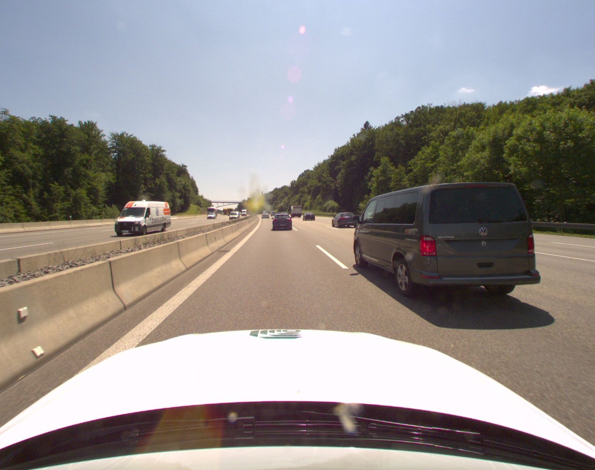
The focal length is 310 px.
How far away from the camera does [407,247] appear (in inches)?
214

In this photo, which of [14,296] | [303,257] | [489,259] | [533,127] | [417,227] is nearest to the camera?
[14,296]

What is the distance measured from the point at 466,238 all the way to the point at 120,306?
500cm

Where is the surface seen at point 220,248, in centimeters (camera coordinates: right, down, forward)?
(-343, 56, 1371)

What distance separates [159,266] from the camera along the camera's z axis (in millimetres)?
6888

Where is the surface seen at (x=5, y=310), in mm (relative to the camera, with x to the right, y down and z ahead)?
(-2841, 731, 2885)

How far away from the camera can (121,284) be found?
5.13 metres

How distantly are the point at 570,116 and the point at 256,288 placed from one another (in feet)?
104

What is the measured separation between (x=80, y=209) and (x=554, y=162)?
8318 cm

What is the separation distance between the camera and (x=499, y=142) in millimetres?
34453

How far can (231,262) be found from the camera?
967 centimetres

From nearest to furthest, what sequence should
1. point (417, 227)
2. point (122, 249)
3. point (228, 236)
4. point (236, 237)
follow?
point (417, 227)
point (122, 249)
point (228, 236)
point (236, 237)

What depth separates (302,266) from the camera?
29.7 feet

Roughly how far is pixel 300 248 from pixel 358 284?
7035mm

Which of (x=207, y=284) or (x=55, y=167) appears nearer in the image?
(x=207, y=284)

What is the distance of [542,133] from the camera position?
87.4 ft

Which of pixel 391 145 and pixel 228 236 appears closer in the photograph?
pixel 228 236

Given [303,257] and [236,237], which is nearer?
[303,257]

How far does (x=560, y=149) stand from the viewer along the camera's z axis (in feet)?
85.3

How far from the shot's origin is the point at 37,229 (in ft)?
96.6

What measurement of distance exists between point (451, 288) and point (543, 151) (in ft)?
93.7

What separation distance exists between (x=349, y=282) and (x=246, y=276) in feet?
7.99

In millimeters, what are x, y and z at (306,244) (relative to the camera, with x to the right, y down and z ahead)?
(358, 429, 14899)
